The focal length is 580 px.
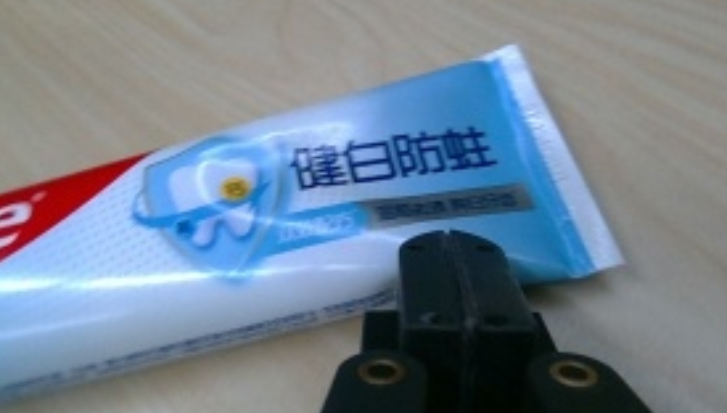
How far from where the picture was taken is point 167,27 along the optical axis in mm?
182

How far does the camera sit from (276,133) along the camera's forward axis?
11.2 centimetres

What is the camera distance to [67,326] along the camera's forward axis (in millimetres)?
107

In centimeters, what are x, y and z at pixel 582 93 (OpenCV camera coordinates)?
(5.4, -2.7, 14.0)

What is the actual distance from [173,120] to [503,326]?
12.0 centimetres

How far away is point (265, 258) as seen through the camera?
0.11 m

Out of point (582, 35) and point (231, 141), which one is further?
point (582, 35)

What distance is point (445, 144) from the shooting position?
109 millimetres

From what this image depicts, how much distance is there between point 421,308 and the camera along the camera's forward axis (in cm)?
7.8

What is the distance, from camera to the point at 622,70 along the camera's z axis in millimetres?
141

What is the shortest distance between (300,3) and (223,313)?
0.10m

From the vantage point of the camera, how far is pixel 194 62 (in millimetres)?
172

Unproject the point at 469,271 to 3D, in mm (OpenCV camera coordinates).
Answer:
(16, 10, 86)

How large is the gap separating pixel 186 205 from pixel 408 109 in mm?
48

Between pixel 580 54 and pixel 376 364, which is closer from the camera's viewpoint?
pixel 376 364

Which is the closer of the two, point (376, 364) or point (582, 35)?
point (376, 364)

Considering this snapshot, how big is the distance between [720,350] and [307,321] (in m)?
0.08

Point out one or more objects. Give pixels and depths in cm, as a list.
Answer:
- flat-lying toothpaste tube (226, 236): 11.5 cm
